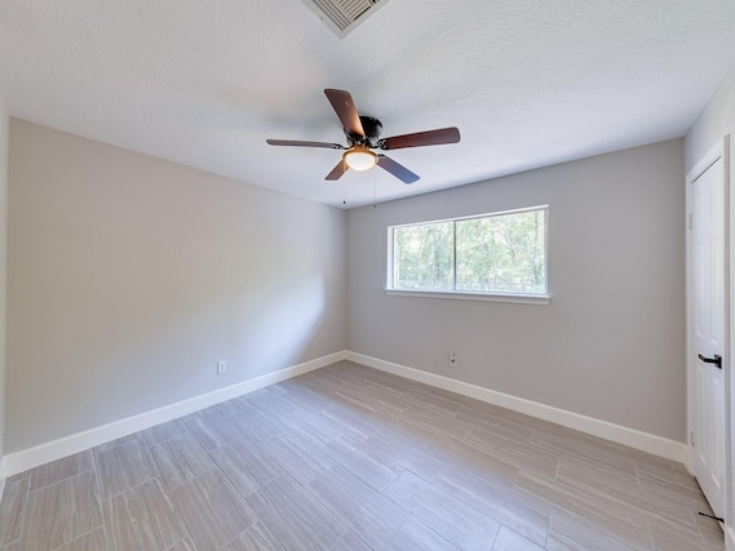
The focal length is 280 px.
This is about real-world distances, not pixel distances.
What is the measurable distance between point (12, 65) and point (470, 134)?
2.72 meters

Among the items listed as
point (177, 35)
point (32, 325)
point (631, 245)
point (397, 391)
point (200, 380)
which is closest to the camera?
point (177, 35)

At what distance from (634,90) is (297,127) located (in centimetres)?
203

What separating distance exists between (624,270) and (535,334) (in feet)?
2.90

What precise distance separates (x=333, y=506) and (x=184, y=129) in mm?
2753

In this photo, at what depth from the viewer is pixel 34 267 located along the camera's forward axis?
1.88 meters

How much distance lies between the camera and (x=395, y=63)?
139cm

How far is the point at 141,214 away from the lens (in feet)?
7.82

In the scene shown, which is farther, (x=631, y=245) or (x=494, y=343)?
(x=494, y=343)

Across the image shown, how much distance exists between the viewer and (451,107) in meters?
1.78

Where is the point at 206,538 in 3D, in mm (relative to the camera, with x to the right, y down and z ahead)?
(-856, 1390, 1424)

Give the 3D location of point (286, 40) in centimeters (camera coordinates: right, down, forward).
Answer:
(-37, -107, 124)

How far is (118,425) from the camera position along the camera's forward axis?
7.32ft

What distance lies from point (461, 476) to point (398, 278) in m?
2.51

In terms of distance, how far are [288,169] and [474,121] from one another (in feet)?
5.71

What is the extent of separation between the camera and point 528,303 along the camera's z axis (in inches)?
111

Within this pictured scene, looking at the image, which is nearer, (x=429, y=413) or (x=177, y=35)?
(x=177, y=35)

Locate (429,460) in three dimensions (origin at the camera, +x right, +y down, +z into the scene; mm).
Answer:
(458, 1387, 2099)

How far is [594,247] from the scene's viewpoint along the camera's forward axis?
250cm

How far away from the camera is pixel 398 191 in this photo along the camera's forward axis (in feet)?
11.4

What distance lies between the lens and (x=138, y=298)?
2.37 m

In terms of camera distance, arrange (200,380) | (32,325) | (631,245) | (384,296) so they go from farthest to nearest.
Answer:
1. (384,296)
2. (200,380)
3. (631,245)
4. (32,325)

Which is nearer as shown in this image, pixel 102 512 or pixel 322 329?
pixel 102 512
